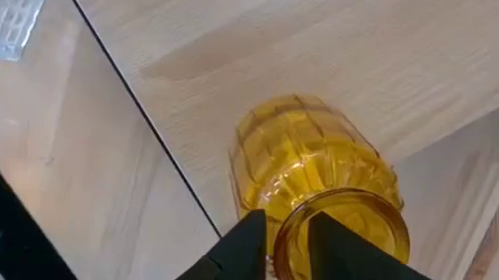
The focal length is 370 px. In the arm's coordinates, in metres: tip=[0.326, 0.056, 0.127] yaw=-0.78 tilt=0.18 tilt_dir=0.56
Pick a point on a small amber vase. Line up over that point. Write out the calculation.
Small amber vase: pixel (309, 170)
Going straight down, the gripper lands at: (291, 227)
Offset right in the image ≈ 0.004 m
Offset up in the image ≈ 0.018 m
Image right, in the arm's axes = (cos(yaw), sin(yaw)) = (cos(-0.78), sin(-0.78)) = (0.711, -0.703)
Image up, in the arm's axes = (-sin(yaw), cos(yaw)) = (0.703, 0.711)
Move = offset right * image right + offset up * image up = 0.004 * (0.711, -0.703) + 0.018 * (0.703, 0.711) = (0.015, 0.010) m
Goal = tip + move = (0.326, 0.056) + (0.015, 0.010) = (0.341, 0.066) m
Length of the move = sqrt(0.015^2 + 0.010^2) = 0.018 m
Lined up before the move (within 0.02 m)? 0.018 < 0.02, so yes
